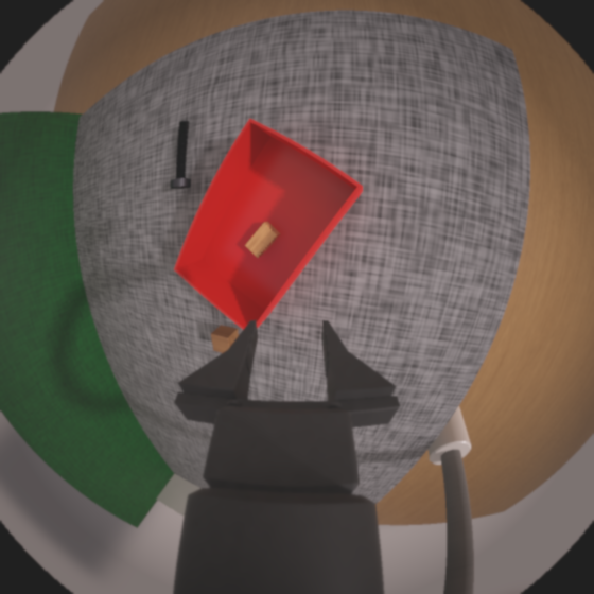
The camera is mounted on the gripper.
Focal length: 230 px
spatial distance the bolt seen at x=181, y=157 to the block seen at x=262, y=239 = 0.170 meters
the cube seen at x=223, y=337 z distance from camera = 0.318 meters
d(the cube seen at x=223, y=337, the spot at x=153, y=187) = 0.271 meters
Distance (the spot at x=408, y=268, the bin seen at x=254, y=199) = 0.203 meters
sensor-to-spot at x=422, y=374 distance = 0.289 meters
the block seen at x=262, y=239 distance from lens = 0.265 meters
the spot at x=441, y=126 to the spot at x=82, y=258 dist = 0.797 meters
